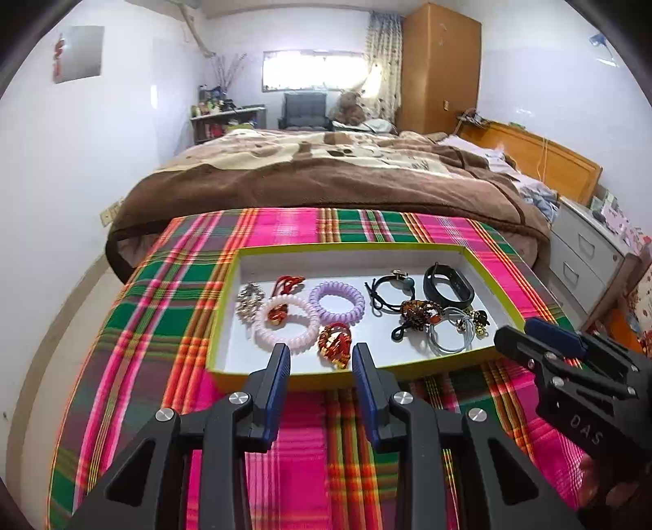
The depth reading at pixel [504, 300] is 21.8 cm.
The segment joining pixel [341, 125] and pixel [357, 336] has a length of 254.8 cm.
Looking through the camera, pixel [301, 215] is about 39.4 cm away.
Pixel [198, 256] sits 30.3 cm from the camera.
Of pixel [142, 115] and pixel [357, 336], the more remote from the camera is pixel [142, 115].
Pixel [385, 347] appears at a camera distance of 20.6 cm.
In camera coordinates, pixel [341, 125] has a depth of 215.0 cm.
